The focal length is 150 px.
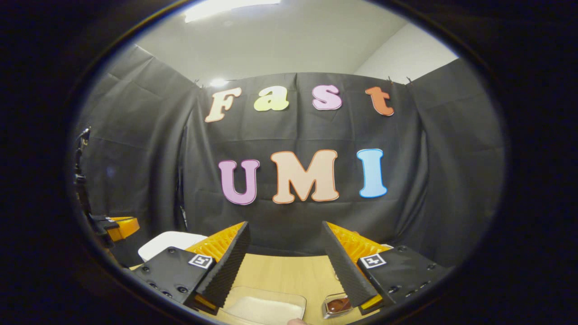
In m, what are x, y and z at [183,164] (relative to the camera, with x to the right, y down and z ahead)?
(-0.662, -0.008, 0.737)

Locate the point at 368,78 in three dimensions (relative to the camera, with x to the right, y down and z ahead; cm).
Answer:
(73.4, -91.2, 93.9)

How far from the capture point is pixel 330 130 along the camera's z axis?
837mm

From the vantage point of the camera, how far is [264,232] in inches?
30.22

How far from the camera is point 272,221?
771mm

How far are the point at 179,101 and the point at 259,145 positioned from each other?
2.287 feet

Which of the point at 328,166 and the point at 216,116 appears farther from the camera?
the point at 216,116

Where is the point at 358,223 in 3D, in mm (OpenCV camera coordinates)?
(391, 366, 687)

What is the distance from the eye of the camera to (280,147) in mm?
824

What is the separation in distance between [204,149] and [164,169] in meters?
0.319

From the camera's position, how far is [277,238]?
29.78 inches

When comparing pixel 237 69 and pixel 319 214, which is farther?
pixel 237 69

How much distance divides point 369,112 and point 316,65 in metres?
2.091

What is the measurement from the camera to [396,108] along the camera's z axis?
826 millimetres

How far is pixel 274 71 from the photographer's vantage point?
2.063 metres

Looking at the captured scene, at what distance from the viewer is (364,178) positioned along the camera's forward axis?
29.43 inches

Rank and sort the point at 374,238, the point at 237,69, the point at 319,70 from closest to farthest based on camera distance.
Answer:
the point at 374,238 → the point at 237,69 → the point at 319,70

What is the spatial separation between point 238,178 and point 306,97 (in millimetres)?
767

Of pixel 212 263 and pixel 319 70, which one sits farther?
pixel 319 70

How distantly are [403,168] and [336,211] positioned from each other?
1.715 feet

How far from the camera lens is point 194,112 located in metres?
0.837

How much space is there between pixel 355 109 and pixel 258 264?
3.913 feet

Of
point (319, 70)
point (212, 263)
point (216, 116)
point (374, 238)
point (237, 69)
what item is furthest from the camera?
point (319, 70)
